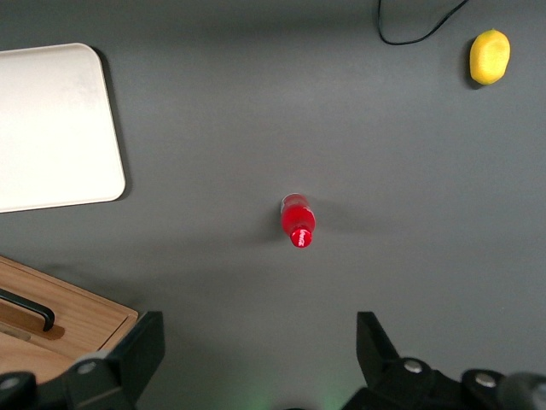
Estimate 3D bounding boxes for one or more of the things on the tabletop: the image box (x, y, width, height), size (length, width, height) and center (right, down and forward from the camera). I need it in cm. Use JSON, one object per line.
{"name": "red bottle", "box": [281, 194, 35, 54], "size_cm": [5.2, 5.0, 15.8], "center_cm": [3.9, 1.8, 54.3]}
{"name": "yellow lemon", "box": [469, 29, 41, 56], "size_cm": [8.5, 5.6, 3.5], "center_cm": [36.5, -25.0, 55.6]}

